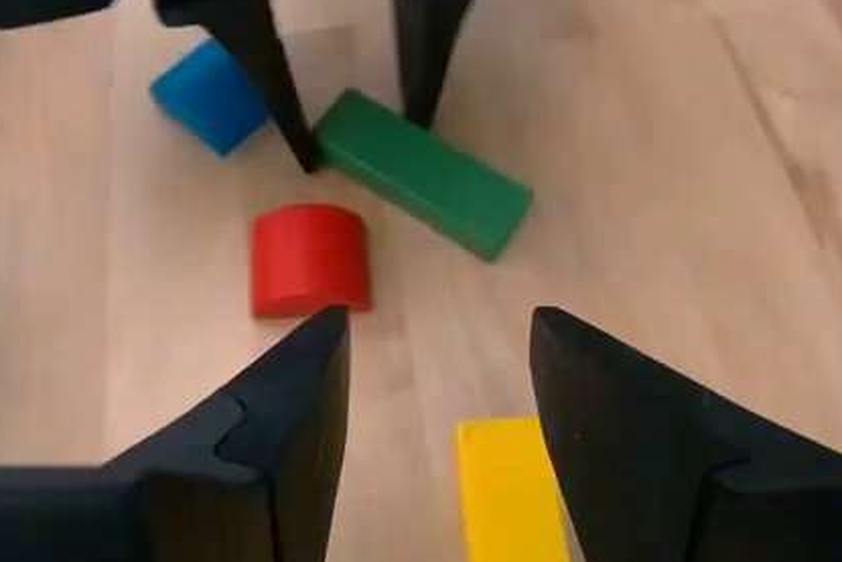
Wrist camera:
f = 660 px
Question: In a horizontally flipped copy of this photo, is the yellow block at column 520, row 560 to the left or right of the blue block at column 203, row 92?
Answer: left

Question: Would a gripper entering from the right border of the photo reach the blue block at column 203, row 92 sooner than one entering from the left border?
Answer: no

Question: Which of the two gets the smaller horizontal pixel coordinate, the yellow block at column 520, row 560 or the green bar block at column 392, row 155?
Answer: the green bar block

